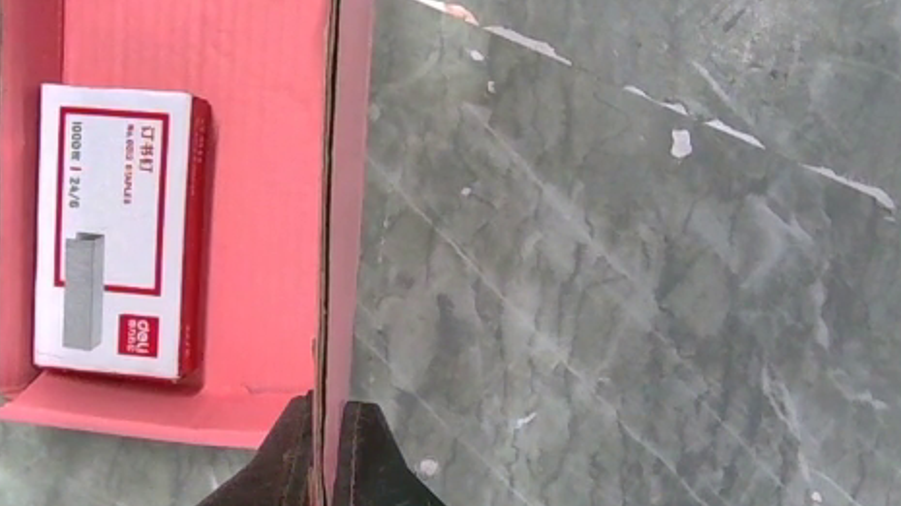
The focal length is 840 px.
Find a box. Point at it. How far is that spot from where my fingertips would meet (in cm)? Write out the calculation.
Where the fingertips would meet: pixel (339, 423), depth ~ 14.9 cm
Box: pixel (119, 136), depth ~ 19.8 cm
Forward = object depth - fingertip depth = 19.8 - 14.9 = 4.9 cm
Right of the fingertips ~ -5.4 cm
Down from the fingertips ~ -6.1 cm
Total distance = sqrt(forward**2 + right**2 + down**2) = sqrt(4.9**2 + (-5.4)**2 + (-6.1)**2) = 9.5 cm
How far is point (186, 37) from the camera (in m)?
0.21
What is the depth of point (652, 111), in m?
0.23
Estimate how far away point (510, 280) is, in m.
0.23
